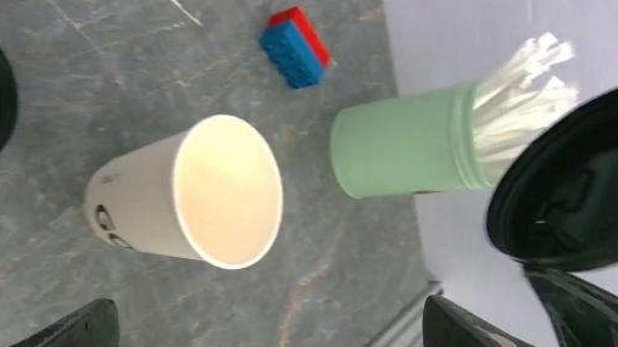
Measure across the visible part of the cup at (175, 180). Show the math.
True span ≈ 11.6 cm
Opposite edges: (104, 166), (281, 203)
Apparent span = √((281 - 104)² + (203 - 166)²) = 181 px
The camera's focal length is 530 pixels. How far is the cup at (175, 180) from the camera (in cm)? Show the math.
Depth = focal length × true span / apparent span = 530 × 11.6 / 181 = 34.0 cm
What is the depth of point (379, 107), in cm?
56.3
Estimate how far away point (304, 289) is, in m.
0.543
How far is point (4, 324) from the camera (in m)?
0.312
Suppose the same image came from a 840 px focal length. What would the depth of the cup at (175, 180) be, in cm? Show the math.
Depth = focal length × true span / apparent span = 840 × 11.6 / 181 = 53.8 cm
